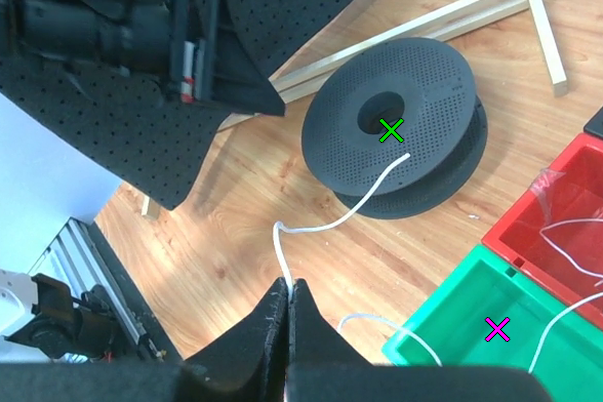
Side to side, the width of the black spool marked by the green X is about 19 centimeters.
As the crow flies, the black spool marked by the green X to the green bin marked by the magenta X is 22 centimeters.
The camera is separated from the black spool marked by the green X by 46 centimeters.
